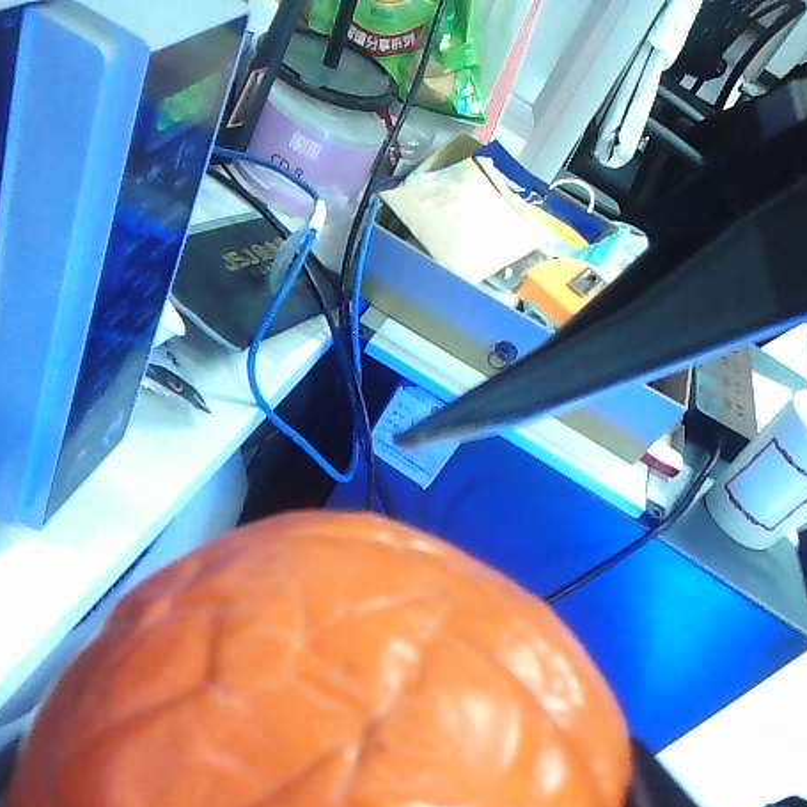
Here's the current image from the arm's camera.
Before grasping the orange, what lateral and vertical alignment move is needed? 0.3 centimeters right; 2.0 centimeters up
